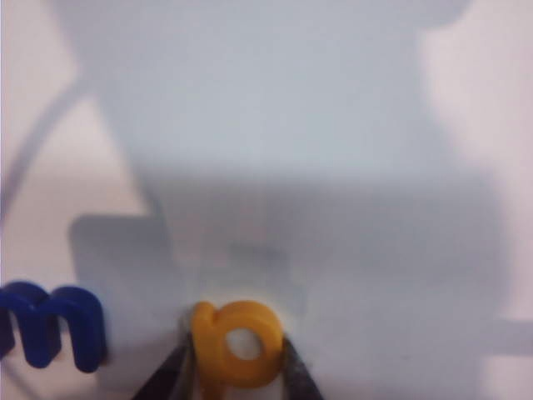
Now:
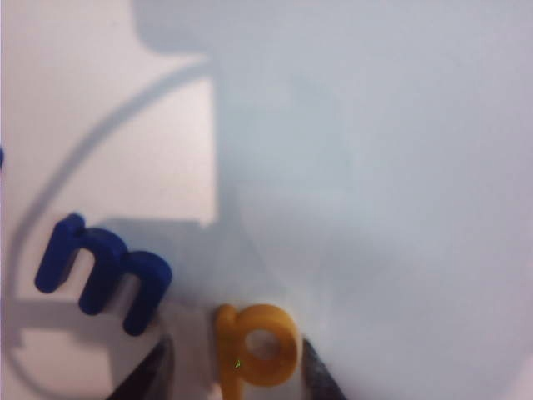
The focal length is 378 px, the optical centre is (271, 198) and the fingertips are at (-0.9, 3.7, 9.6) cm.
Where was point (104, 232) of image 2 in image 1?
[15, 285]
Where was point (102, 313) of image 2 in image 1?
[53, 362]
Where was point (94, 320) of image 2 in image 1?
[49, 370]
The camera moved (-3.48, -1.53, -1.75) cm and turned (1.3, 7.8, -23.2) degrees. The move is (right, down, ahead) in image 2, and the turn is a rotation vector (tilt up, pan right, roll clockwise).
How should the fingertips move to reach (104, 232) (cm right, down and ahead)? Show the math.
In image 1: (15, 285)
Lens distortion: small
With the camera's turn undone = (15, 285) rotated by (-1.3, -7.8, 23.2) degrees = (-86, 172)
Shift in x = -86 − 104 = -190 px
Pixels from centre = -86 − 271 = -357 px
Depth = (focal length × move right − pixels from centre × move ahead) / shift = (378 × (-3.48) − (-357) × (-1.75)) / (-190) = (-1315.44 − 624.75) / (-190) = -1940.19 / (-190) = 10.2 cm
Right of the camera = (x − centre x) × depth / focal length = (104 − 271) × 10.2 / 378 = -4.5 cm
Down from the camera = (y − centre y) × depth / focal length = (232 − 198) × 10.2 / 378 = 0.9 cm
From the fingertips = (right, down, depth) − fingertips = (-4.5, 0.9, 10.2) − (-0.9, 3.7, 9.6) = (-3.6, -2.8, 0.6) cm
Between the fingers? no
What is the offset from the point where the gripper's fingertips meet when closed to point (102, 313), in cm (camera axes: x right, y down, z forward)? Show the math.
In image 1: (53, 362)
Lens distortion: small
With the camera's turn undone = (53, 362) rotated by (-1.3, -7.8, 23.2) degrees = (-80, 268)
Shift in x = -80 − 102 = -182 px
Pixels from centre = -80 − 271 = -351 px
Depth = (focal length × move right − pixels from centre × move ahead) / shift = (378 × (-3.48) − (-351) × (-1.75)) / (-182) = (-1315.44 − 614.25) / (-182) = -1929.69 / (-182) = 10.6 cm
Right of the camera = (x − centre x) × depth / focal length = (102 − 271) × 10.6 / 378 = -4.7 cm
Down from the camera = (y − centre y) × depth / focal length = (313 − 198) × 10.6 / 378 = 3.2 cm
From the fingertips = (right, down, depth) − fingertips = (-4.7, 3.2, 10.6) − (-0.9, 3.7, 9.6) = (-3.8, -0.5, 1.0) cm
Between the fingers? maybe
